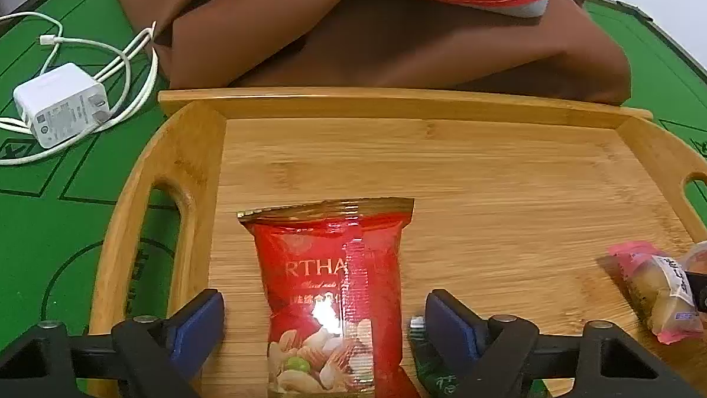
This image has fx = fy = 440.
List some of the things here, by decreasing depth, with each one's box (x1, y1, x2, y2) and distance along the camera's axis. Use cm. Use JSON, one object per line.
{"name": "white power adapter", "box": [13, 63, 111, 148], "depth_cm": 24.0}
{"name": "pink wrapped snack", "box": [608, 241, 702, 344], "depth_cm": 16.3}

